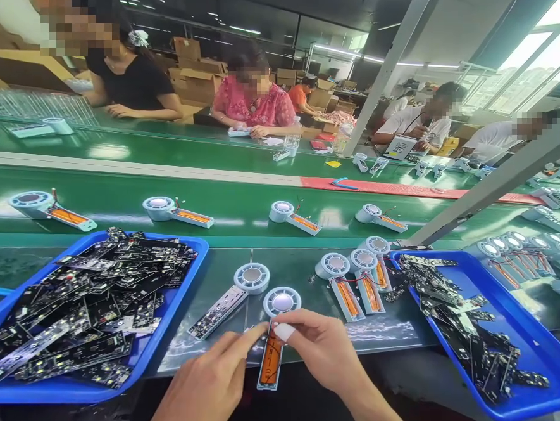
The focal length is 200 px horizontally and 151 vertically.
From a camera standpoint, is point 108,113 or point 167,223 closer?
point 167,223

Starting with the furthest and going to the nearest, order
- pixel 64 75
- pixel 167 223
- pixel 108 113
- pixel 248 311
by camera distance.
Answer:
1. pixel 64 75
2. pixel 108 113
3. pixel 167 223
4. pixel 248 311

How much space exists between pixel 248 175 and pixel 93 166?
0.383 meters

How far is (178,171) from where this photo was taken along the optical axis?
2.054 feet

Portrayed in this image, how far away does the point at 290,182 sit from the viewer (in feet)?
2.432

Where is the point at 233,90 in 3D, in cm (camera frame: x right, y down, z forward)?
(-21.5, -76.9, 98.8)

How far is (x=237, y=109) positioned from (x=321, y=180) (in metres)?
0.742

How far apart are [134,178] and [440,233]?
2.553 feet

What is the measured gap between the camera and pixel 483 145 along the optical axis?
1.227 metres

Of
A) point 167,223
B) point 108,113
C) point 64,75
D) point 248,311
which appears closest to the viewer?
point 248,311

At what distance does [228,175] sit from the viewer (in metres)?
0.671

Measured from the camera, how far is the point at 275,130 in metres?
1.014

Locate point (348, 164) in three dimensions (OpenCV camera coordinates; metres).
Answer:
(0.368, -0.323, 1.024)

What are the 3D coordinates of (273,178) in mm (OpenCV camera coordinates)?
(-21, -157, 743)

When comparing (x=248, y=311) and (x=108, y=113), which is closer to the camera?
(x=248, y=311)

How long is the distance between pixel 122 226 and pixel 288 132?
84.2cm

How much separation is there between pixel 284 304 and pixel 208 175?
0.523 metres

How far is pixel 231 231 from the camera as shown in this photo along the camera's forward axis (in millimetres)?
515

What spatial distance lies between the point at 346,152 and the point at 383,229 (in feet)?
1.992

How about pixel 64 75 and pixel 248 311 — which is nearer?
pixel 248 311

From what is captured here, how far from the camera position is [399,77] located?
4.062m

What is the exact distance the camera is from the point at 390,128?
4.519 feet

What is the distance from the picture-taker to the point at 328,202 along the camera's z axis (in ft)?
3.799
